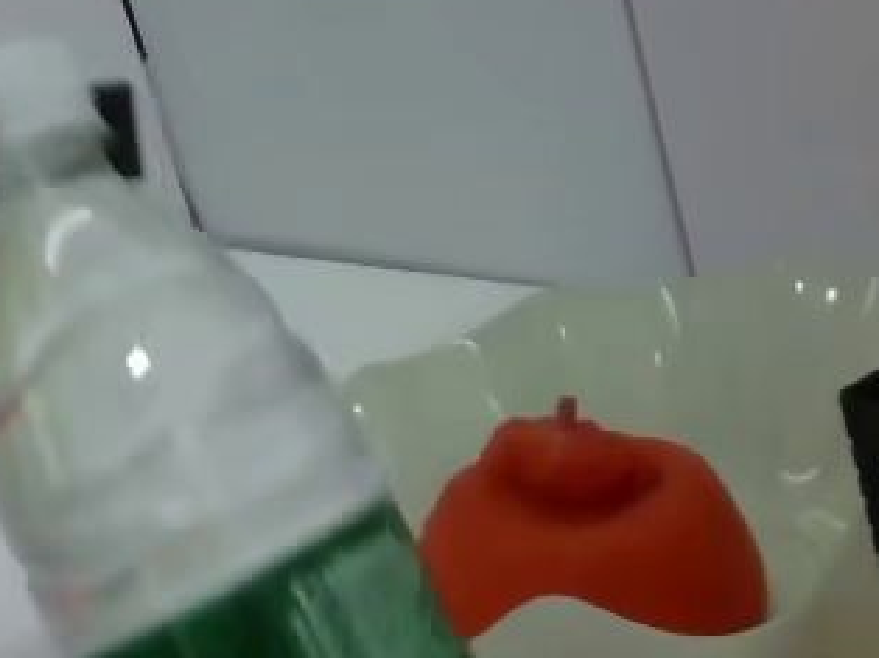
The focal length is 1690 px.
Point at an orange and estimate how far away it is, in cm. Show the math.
Location: (603, 527)
Edge pixels: (426, 519), (742, 515)
Span in pixels = √((742 - 426)² + (519 - 515)²) = 316 px
Physical span ≈ 7.8 cm
Depth = focal length · physical span / span in pixels = 1690 · 7.8 / 316 = 41.7 cm
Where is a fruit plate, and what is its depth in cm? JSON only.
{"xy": [785, 331], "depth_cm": 51.6}
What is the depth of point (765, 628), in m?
0.338
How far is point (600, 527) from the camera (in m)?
0.406
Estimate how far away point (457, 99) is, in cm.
75.1
